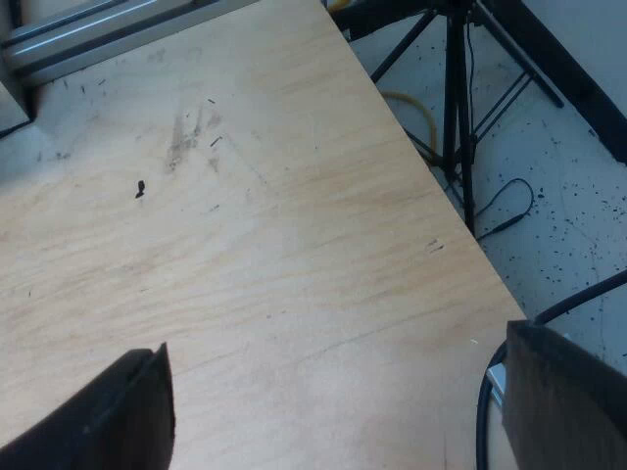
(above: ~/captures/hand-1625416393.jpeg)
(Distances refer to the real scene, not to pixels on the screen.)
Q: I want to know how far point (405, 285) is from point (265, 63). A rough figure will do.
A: 20 centimeters
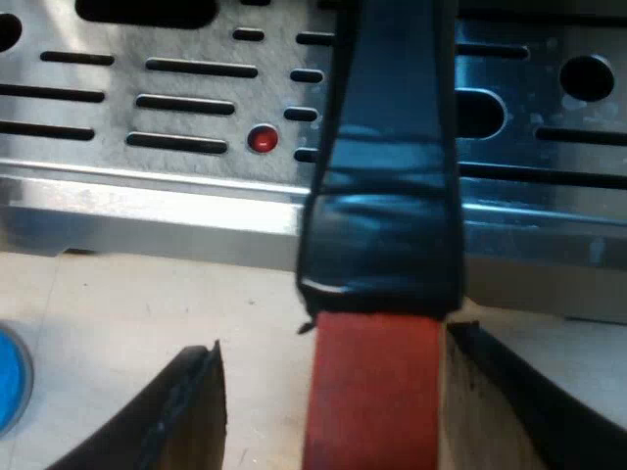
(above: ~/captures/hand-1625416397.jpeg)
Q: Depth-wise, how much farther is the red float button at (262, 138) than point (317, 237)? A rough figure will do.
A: 12 centimeters
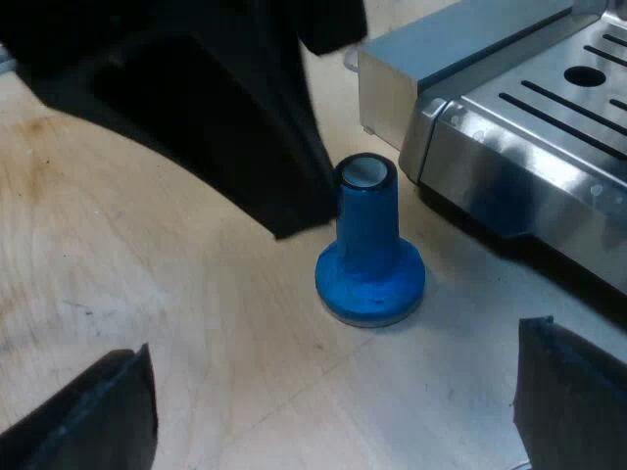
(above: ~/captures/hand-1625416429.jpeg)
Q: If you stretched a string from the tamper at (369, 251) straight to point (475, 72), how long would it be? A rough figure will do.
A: 12 centimeters
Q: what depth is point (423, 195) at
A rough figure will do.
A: 32 centimeters
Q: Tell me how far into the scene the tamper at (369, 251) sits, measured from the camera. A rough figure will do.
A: 25 centimeters
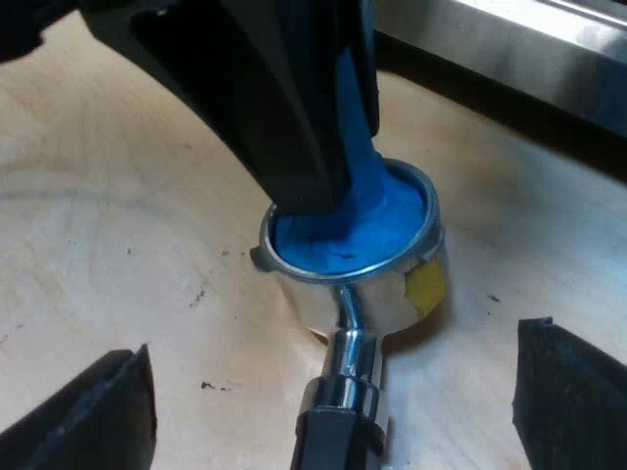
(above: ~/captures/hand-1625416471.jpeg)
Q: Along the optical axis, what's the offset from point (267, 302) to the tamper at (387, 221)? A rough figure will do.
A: -4 centimeters
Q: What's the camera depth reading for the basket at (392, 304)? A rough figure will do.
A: 18 centimeters
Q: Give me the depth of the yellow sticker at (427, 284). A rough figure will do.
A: 18 centimeters
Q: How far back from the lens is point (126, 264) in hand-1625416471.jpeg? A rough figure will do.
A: 24 centimeters
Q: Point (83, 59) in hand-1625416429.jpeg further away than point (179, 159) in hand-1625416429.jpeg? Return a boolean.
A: False
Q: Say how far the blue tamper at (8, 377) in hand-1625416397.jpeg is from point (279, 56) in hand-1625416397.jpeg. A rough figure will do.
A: 16 centimeters
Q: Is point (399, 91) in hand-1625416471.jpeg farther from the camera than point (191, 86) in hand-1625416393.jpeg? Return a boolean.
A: False
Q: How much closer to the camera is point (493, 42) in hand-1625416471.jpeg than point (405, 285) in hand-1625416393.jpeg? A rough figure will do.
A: 6 centimeters
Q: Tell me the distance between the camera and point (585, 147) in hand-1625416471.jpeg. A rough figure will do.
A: 26 centimeters
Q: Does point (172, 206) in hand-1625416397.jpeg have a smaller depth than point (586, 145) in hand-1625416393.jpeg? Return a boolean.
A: True
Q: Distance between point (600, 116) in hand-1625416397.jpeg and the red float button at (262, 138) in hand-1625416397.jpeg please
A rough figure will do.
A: 12 centimeters
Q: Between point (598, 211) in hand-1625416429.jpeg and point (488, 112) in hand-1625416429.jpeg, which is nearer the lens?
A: Point (598, 211) in hand-1625416429.jpeg
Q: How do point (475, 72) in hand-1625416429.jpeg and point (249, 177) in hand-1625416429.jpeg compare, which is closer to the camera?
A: Point (249, 177) in hand-1625416429.jpeg
